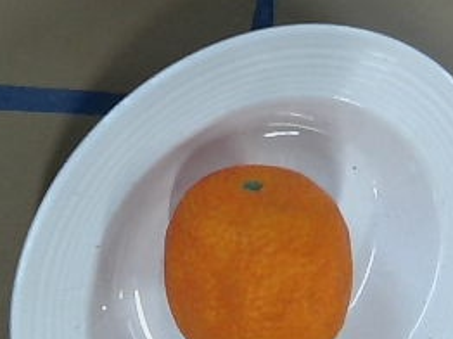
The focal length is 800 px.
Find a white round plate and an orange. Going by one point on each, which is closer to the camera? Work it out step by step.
White round plate: at (339, 104), depth ≈ 32.4 cm
Orange: at (260, 258), depth ≈ 28.5 cm
Depths: 28.5 < 32.4
Closer: orange
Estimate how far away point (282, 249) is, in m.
0.288
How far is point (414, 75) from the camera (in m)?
0.325
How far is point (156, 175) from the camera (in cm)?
31.0
